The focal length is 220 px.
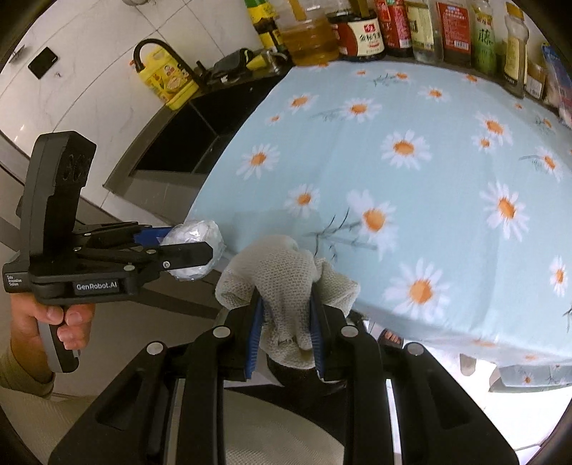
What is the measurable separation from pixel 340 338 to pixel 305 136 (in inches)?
10.02

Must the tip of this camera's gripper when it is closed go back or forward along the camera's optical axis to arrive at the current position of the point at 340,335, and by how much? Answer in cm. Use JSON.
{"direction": "back", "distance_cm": 5.5}

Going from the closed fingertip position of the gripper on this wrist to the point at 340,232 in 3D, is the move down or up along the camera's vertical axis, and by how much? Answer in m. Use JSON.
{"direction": "up", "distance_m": 0.041}

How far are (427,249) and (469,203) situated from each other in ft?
0.224

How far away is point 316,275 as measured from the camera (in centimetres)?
11.7

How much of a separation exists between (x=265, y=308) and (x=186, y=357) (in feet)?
0.164

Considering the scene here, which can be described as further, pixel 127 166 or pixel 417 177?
pixel 127 166

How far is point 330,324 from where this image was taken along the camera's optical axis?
84mm

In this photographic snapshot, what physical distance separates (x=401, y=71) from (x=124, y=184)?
0.730 m

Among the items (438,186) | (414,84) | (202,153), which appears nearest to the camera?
(438,186)

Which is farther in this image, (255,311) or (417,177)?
(417,177)

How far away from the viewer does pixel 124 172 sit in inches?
20.65

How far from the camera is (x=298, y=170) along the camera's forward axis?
0.798 ft

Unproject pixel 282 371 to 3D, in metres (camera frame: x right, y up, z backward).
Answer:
(-0.002, -0.327, -0.466)

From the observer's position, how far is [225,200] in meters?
0.271

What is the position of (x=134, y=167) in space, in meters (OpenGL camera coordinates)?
(-0.447, 0.210, -0.522)

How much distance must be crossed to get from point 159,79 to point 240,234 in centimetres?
64.8

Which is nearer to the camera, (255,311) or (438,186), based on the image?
(255,311)

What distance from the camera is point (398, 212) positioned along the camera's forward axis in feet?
0.582

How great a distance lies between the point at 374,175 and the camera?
0.202m

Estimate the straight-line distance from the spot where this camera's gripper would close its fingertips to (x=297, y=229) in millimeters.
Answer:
95

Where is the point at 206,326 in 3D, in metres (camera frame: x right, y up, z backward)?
(-0.436, -0.502, -1.109)

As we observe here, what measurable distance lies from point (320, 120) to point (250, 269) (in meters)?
0.242

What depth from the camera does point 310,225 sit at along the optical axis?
0.209 meters

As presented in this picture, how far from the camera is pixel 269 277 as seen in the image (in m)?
0.112

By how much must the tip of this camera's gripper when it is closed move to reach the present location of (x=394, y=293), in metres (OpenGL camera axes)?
(0.086, -0.007, -0.024)

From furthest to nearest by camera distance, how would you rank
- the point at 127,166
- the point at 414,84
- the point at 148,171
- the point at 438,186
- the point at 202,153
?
the point at 202,153, the point at 127,166, the point at 148,171, the point at 414,84, the point at 438,186
